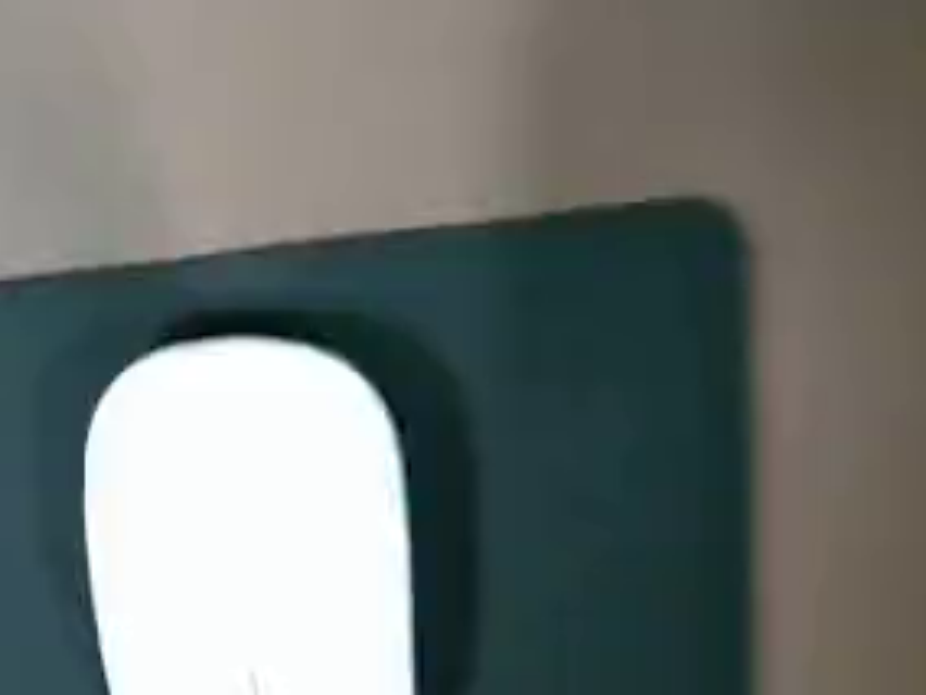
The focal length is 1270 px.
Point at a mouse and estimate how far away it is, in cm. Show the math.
Location: (255, 575)
Edges: (91, 597), (411, 579)
Apparent span = √((411 − 91)² + (597 − 579)²) = 321 px
Actual span ≈ 6.3 cm
Depth = focal length × actual span ÷ apparent span = 1270 × 6.3 ÷ 321 = 24.9 cm
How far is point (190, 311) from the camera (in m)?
0.235
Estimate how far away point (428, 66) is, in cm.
21.3
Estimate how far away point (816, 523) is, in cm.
24.7
